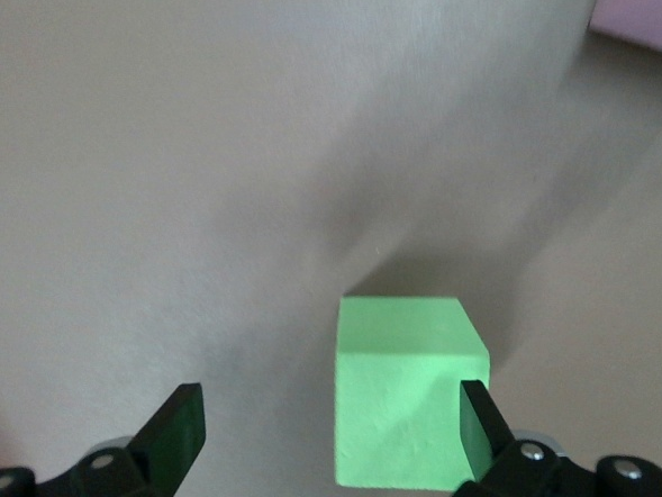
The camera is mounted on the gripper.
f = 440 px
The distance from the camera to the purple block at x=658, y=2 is 6 in.
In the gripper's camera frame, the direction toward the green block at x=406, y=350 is up.
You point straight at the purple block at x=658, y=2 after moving 5 in to the right and 6 in up.
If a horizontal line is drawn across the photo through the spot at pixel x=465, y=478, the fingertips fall above it.
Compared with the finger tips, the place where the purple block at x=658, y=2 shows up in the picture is higher.
